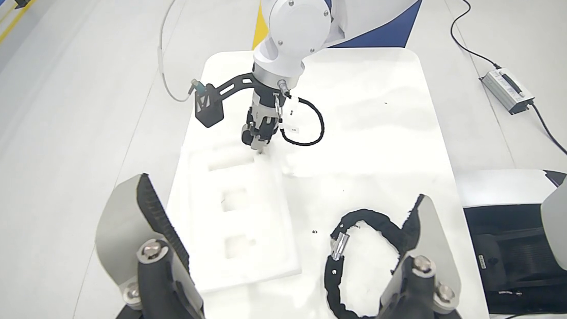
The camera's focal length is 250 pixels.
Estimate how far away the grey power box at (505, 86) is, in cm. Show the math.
Actual size ≈ 28.1 cm
Edges: (491, 71), (525, 109)
Size in the image = √((525 - 491)² + (109 - 71)²) = 51 px
Distance from the camera = focal length × actual size / size in the image = 250 × 28.1 / 51 = 137.7 cm
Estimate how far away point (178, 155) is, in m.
1.276
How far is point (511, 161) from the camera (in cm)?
117.6
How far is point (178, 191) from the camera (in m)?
0.480
